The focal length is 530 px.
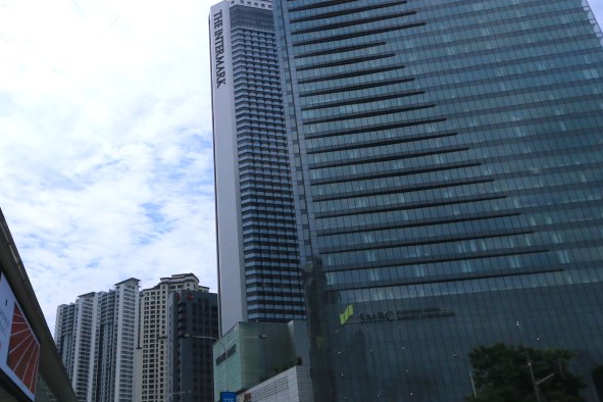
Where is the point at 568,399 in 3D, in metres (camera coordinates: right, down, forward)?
(22.95, 17.75, 52.99)

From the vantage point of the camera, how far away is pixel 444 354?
3321 inches

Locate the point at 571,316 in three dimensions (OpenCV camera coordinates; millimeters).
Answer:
(37826, 16890, 86432)

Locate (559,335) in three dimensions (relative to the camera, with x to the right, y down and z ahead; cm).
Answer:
(3585, 1944, 8551)

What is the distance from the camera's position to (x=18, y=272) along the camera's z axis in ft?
82.6

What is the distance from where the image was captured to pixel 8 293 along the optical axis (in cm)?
2444

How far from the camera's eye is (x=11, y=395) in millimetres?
28380

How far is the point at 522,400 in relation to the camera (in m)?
53.3

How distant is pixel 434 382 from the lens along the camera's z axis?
8243cm

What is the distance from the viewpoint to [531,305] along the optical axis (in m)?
87.4

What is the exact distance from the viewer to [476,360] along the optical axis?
188ft

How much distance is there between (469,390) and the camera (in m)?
80.4
